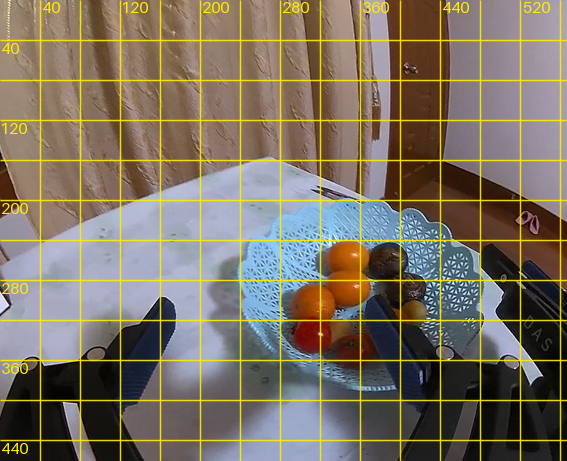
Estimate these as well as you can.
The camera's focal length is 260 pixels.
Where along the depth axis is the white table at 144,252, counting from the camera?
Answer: approximately 331 mm
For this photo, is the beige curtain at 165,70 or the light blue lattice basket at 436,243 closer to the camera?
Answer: the light blue lattice basket
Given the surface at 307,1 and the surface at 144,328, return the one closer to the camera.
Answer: the surface at 144,328
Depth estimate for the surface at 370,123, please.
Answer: approximately 915 mm
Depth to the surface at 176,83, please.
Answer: approximately 540 mm
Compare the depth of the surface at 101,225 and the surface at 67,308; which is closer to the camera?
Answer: the surface at 67,308
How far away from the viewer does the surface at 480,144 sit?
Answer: approximately 1686 mm
